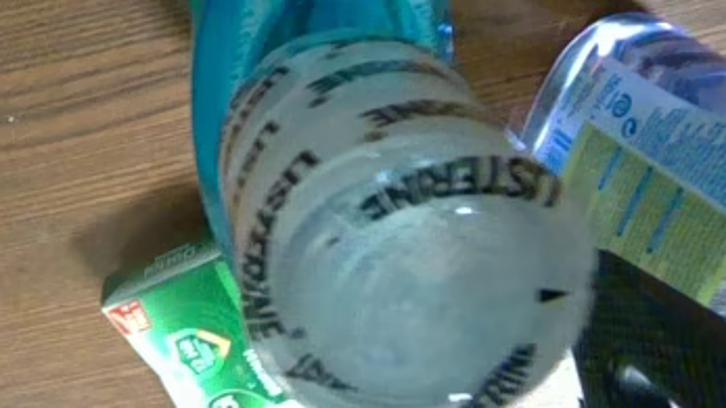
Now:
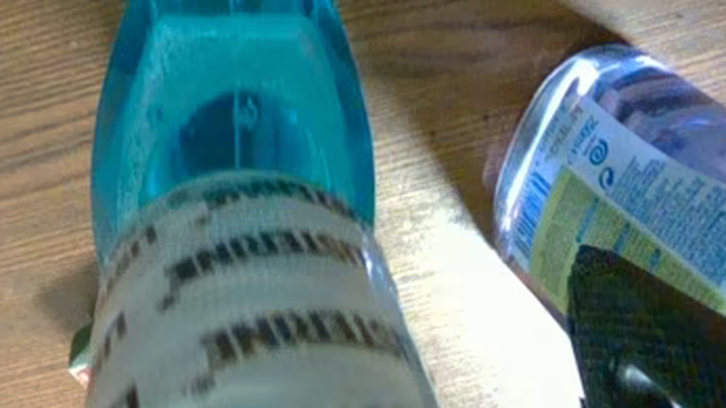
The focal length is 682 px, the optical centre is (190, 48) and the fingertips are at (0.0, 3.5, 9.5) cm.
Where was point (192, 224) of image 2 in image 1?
[320, 58]
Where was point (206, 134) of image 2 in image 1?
[313, 5]
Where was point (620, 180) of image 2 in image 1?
[643, 129]
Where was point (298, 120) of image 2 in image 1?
out of view
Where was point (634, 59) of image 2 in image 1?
[654, 24]
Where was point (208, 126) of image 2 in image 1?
out of view
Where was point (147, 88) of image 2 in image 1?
out of view
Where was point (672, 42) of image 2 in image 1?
[690, 13]
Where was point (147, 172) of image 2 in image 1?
[257, 41]
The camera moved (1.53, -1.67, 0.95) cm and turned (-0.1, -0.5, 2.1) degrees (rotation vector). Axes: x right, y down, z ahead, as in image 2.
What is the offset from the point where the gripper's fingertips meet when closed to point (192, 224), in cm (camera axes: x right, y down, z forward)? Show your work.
Match in image 1: (320, 58)
Lens distortion: small
Without the rotation = (320, 58) rotated by (0.1, 0.5, -2.1) degrees = (326, 52)
Shift in y = 52 − 224 = -172 px
Pixels from centre = 52 − 48 = 4 px
Depth = (focal length × move down − pixels from centre × move ahead) ÷ shift = (682 × (-1.67) − 4 × 0.95) ÷ (-172) = (-1138.94 − 3.8) ÷ (-172) = -1142.74 ÷ (-172) = 6.6 cm
Right of the camera = (x − centre x) × depth ÷ focal length = (192 − 190) × 6.6 ÷ 682 = 0.0 cm
Down from the camera = (y − centre y) × depth ÷ focal length = (224 − 48) × 6.6 ÷ 682 = 1.7 cm
Offset = (right, down, depth) − fingertips = (0.0, 1.7, 6.6) − (0.0, 3.5, 9.5) = (0.0, -1.8, -2.9) cm
Between the fingers? no
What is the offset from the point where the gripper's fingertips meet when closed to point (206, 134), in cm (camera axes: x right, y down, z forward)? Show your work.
Match in image 1: (313, 5)
Lens distortion: small
Without the rotation = (313, 5) rotated by (0.1, 0.5, -2.1) degrees = (317, -1)
Shift in y = -1 − 134 = -135 px
Pixels from centre = -1 − 48 = -49 px
Depth = (focal length × move down − pixels from centre × move ahead) ÷ shift = (682 × (-1.67) − (-49) × 0.95) ÷ (-135) = (-1138.94 − (-46.55)) ÷ (-135) = -1092.39 ÷ (-135) = 8.1 cm
Right of the camera = (x − centre x) × depth ÷ focal length = (206 − 190) × 8.1 ÷ 682 = 0.2 cm
Down from the camera = (y − centre y) × depth ÷ focal length = (134 − 48) × 8.1 ÷ 682 = 1.0 cm
Offset = (right, down, depth) − fingertips = (0.2, 1.0, 8.1) − (0.0, 3.5, 9.5) = (0.2, -2.5, -1.4) cm
Between the fingers? no
